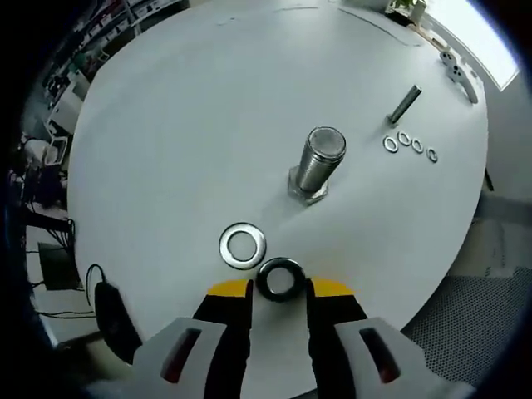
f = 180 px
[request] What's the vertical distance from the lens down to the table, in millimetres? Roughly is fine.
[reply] It's 132mm up.
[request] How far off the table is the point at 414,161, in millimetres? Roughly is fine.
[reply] It's 0mm up.
